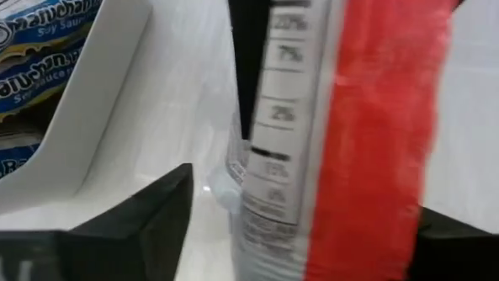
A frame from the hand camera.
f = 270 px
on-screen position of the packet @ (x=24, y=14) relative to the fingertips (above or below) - above
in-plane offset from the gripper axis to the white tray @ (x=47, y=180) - 4.5 in left, 0.9 in down
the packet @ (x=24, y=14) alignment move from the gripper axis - 4.5 in left, 2.5 in up
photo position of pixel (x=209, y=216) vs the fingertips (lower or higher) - lower
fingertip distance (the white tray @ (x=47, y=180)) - 4.9 in
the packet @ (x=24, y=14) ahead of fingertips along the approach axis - 2.0 in
